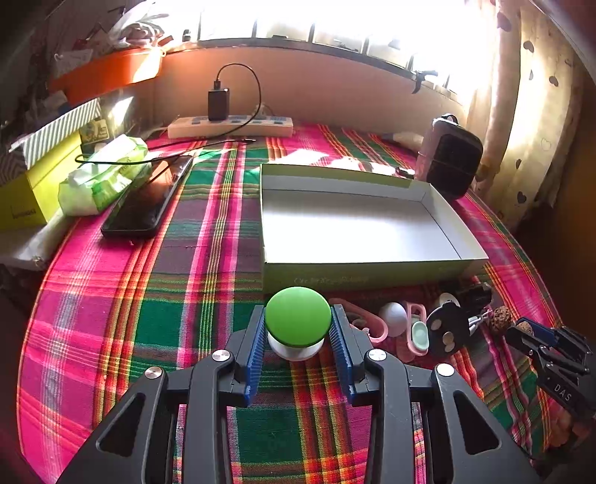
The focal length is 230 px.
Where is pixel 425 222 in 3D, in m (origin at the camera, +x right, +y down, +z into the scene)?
(0.171, -0.041, 0.273)

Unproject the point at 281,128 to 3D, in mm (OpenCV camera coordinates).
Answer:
(-32, -239, 392)

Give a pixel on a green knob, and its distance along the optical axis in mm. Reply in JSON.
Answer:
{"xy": [298, 315], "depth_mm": 108}

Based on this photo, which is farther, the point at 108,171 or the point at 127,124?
the point at 127,124

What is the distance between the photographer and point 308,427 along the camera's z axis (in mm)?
110

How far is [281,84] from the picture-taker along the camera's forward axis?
449 mm

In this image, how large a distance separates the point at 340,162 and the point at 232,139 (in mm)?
200

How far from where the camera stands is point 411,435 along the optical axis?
40mm

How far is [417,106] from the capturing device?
0.49 meters

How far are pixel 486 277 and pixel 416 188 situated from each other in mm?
160

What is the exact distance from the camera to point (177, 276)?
16.9 centimetres

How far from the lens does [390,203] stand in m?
0.29

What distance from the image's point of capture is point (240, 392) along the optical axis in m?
0.06

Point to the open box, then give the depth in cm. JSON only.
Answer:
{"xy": [358, 220], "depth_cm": 24.9}

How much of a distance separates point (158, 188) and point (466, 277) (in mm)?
376

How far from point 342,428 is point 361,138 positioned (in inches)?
21.95

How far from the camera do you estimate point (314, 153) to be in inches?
14.08

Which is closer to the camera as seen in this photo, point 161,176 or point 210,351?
point 210,351

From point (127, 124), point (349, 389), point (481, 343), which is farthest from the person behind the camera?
point (127, 124)

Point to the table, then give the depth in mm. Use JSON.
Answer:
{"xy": [112, 317], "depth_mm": 132}
